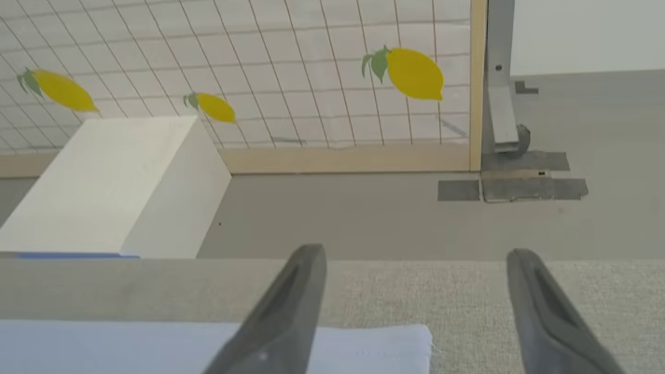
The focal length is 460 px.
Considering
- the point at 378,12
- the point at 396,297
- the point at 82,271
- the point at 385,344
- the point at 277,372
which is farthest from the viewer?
the point at 378,12

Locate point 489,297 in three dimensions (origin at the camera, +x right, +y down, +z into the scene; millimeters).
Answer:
(88, 62, 246)

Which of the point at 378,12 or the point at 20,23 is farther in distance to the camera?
the point at 20,23

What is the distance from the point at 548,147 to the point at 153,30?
2.218ft

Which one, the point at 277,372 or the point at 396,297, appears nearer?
the point at 277,372

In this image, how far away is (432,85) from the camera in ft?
2.263

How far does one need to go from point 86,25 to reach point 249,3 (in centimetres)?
26.2

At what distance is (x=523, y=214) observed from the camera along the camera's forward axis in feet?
2.333

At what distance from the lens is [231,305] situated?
281mm

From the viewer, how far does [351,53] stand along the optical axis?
0.680 meters

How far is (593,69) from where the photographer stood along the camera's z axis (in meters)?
0.804

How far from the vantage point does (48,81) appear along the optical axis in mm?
839

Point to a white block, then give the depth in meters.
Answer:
[112,185], 0.746 meters

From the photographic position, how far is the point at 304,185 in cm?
87.4

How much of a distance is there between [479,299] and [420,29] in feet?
1.562

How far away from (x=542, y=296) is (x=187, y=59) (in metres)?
0.742

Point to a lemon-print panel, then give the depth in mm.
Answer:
(131, 5), 701 mm

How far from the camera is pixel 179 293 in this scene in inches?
11.73

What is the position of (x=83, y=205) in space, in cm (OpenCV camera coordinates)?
(-36.1, 2.9, 72.9)
